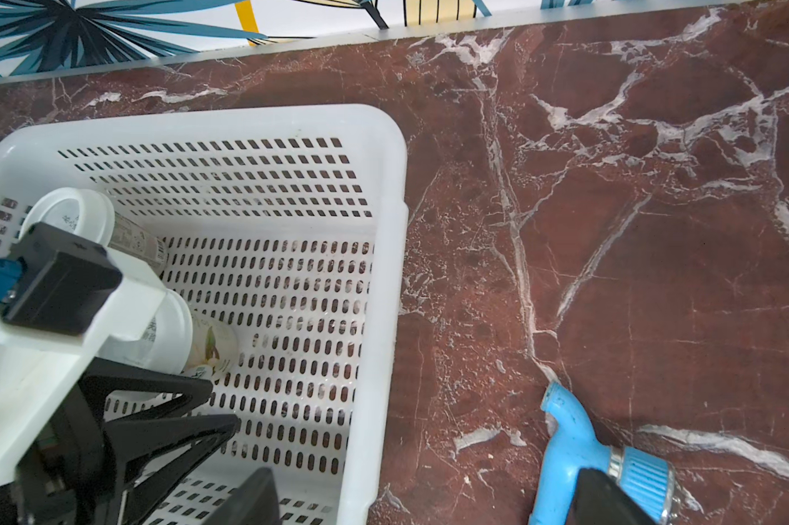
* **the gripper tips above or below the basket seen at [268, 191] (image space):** below
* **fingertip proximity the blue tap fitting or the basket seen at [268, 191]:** the blue tap fitting
